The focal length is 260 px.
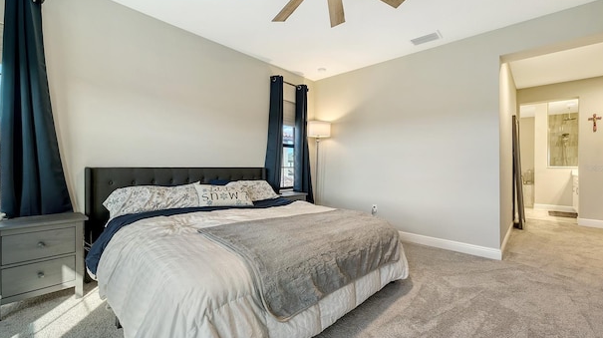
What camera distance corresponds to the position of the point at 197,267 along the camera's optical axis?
1245 mm

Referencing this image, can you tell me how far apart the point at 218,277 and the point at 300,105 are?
3.62 metres

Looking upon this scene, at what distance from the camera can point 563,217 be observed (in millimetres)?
5429

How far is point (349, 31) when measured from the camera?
10.2 feet

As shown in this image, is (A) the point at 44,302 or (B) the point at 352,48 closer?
(A) the point at 44,302

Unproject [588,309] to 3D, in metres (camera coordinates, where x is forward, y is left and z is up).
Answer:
(2.04, -2.19, -1.07)

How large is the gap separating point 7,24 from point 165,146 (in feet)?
4.95

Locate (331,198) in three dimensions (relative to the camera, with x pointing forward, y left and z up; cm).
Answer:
(470, -53, -53)

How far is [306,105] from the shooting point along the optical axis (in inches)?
178

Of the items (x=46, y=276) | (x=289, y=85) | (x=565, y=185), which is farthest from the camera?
(x=565, y=185)

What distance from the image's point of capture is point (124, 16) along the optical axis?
8.88ft

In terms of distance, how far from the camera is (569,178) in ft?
20.2

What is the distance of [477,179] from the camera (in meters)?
3.24

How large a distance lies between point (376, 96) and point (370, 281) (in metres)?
2.98

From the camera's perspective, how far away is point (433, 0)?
254 cm

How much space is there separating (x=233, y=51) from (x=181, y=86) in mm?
945

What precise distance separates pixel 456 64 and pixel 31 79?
14.5ft

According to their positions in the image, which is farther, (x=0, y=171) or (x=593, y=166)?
(x=593, y=166)

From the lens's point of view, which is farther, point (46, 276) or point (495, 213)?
point (495, 213)

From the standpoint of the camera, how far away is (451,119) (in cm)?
343

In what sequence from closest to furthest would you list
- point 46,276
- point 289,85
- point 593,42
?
point 46,276
point 593,42
point 289,85

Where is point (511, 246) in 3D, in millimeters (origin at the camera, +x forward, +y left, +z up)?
(3588, -2829, -1045)

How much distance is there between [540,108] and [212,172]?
300 inches
